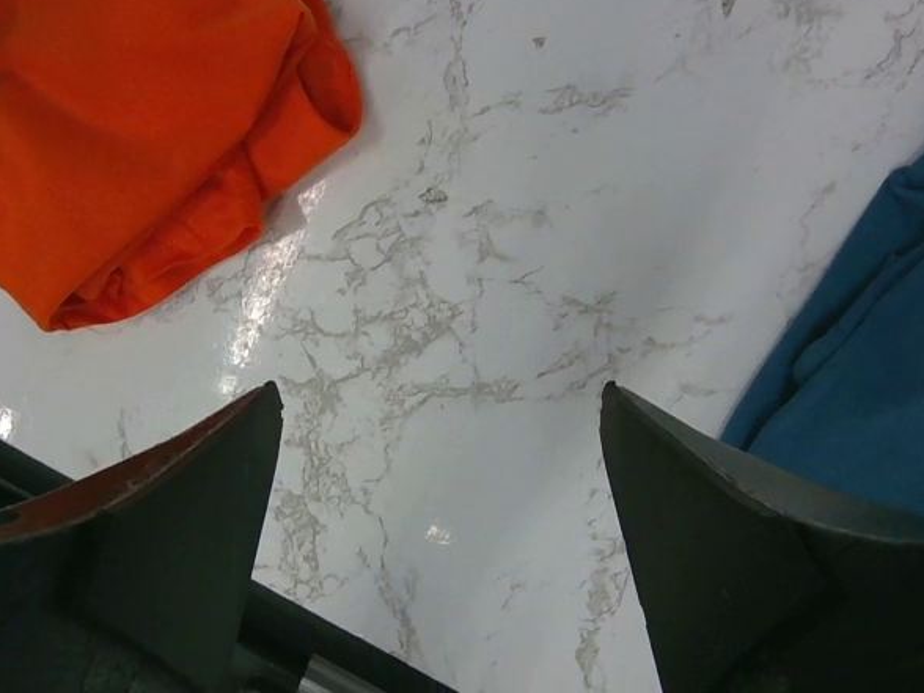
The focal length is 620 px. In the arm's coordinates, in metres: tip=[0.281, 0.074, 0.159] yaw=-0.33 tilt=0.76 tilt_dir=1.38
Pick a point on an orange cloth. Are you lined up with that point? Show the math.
Orange cloth: at (161, 84)
Going straight down, the gripper lands at: (481, 326)
Offset right in the picture: about -0.131 m
Offset up in the picture: about 0.106 m
Picture right, in the arm's axes = (cos(yaw), sin(yaw)) = (cos(-0.33), sin(-0.33)) = (0.946, -0.324)
Picture up, in the arm's axes = (-sin(yaw), cos(yaw)) = (0.324, 0.946)
Move = offset right * picture right + offset up * picture up = -0.131 * (0.946, -0.324) + 0.106 * (0.324, 0.946) = (-0.090, 0.143) m
New position = tip + move = (0.281, 0.074) + (-0.090, 0.143) = (0.191, 0.217) m
Distance to move = sqrt((-0.090)^2 + 0.143^2) = 0.169 m
Lined up (within 0.02 m)? 0.169 >= 0.02, so no
